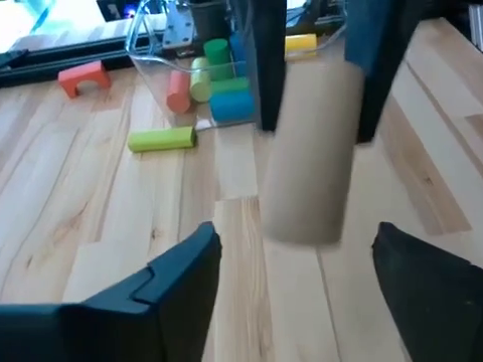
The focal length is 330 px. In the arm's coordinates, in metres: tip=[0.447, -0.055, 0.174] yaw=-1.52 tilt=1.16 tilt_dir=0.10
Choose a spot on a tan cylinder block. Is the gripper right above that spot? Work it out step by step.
Tan cylinder block: at (308, 160)
Spot straight below the gripper: (295, 241)
Error right in the image ≈ 0.007 m
Error up in the image ≈ 0.015 m
Image right, in the arm's axes = (cos(yaw), sin(yaw)) = (cos(-1.52), sin(-1.52)) = (0.051, -0.999)
Image up, in the arm's axes = (-sin(yaw), cos(yaw)) = (0.999, 0.051)
Move = error right × image right + error up × image up = 0.007 × (0.051, -0.999) + 0.015 × (0.999, 0.051) = (0.015, -0.006) m
New position = tip + move = (0.447, -0.055) + (0.015, -0.006) = (0.462, -0.061) m
Distance to move = √(0.015² + (-0.006)²) = 0.016 m
Lined up (within 0.02 m)? 0.016 < 0.02, so yes
